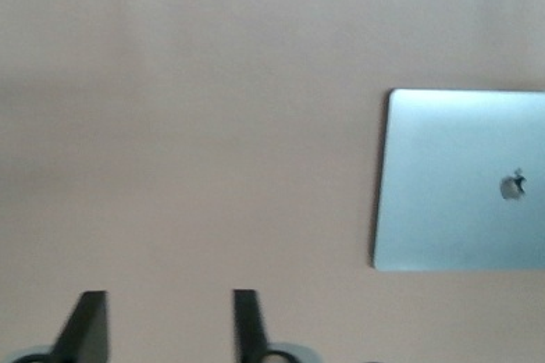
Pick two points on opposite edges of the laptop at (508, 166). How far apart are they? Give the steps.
Actual size ≈ 21.1 cm
Edge pixels: (507, 268), (510, 91)
Size in pixels = √((510 − 507)² + (268 − 91)²) = 177 px
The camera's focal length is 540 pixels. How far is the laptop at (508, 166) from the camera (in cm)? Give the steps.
Distance from the camera = focal length × actual size / size in pixels = 540 × 21.1 / 177 = 64.4 cm
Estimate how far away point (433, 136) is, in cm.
59.2
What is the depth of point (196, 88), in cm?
56.8
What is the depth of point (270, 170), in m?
0.59
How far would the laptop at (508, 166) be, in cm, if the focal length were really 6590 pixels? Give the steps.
Distance from the camera = focal length × actual size / size in pixels = 6590 × 21.1 / 177 = 785.6 cm
